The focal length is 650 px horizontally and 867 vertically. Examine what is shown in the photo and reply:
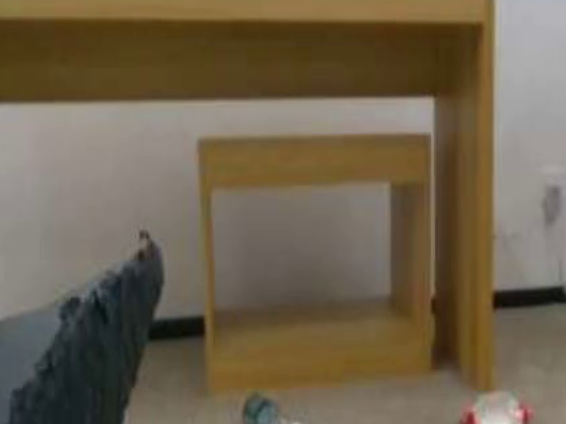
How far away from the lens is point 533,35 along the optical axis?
6.958 feet

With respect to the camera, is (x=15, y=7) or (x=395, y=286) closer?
(x=15, y=7)

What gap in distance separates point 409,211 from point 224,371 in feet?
1.940

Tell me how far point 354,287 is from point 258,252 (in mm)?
326

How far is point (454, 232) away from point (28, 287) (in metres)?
1.269

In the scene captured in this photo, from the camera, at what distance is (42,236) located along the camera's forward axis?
202.8 cm

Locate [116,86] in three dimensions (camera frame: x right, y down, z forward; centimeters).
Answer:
(-41.7, -24.0, 173.9)

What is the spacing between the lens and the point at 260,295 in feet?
6.865

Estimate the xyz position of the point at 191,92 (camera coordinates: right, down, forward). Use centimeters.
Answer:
(-23.3, -23.4, 175.5)

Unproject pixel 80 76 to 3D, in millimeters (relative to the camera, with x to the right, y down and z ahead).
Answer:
(-503, -254, 1730)

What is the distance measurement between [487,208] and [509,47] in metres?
0.797

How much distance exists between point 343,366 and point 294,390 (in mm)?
135

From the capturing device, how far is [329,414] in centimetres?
145.8

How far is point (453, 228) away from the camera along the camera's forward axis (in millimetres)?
1667

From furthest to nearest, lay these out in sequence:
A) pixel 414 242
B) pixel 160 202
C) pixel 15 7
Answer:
pixel 160 202 > pixel 414 242 > pixel 15 7

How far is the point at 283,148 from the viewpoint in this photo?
1590mm

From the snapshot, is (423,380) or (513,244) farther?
(513,244)

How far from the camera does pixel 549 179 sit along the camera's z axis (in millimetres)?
2150

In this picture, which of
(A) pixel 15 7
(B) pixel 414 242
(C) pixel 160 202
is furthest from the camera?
(C) pixel 160 202

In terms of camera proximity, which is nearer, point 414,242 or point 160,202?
point 414,242

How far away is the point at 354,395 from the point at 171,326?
72.8 cm

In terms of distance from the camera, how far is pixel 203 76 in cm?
175.3

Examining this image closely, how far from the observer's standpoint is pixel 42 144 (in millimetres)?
2017
